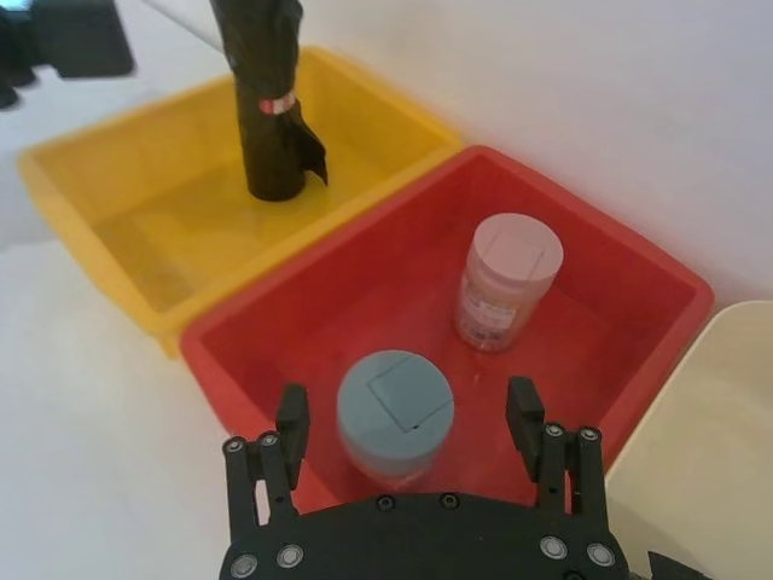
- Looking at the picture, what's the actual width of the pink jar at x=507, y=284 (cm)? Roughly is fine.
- 5 cm.
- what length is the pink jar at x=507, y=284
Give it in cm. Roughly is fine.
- 9 cm.
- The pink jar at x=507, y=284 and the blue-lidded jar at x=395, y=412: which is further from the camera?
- The pink jar.
